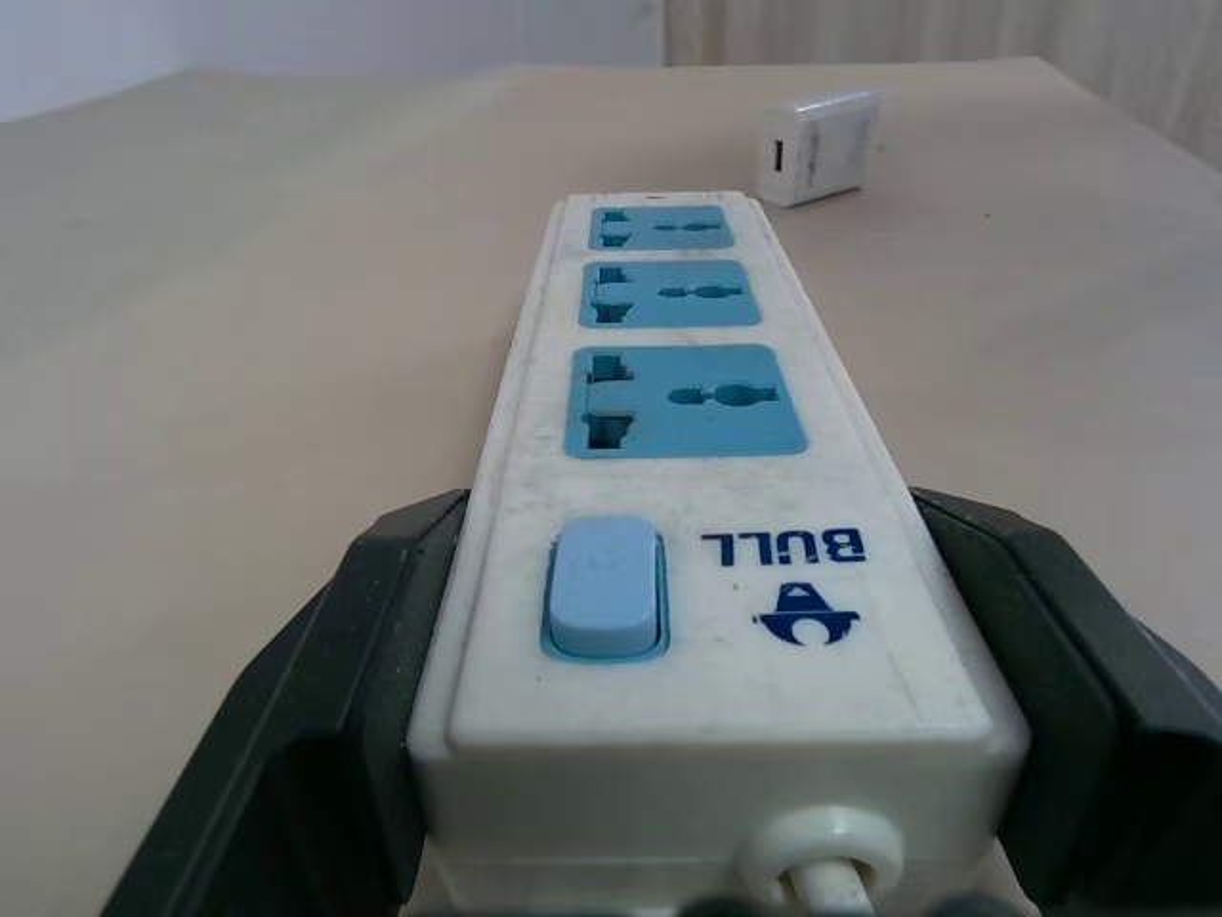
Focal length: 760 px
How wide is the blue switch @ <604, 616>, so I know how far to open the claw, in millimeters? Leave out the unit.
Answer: 12
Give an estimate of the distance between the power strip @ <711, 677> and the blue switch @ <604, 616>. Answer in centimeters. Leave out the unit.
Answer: 1.1
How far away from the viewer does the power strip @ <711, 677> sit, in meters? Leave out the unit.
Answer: 0.069
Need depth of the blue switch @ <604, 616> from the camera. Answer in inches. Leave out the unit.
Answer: 2.8
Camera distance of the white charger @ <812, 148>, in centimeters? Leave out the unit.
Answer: 29.0
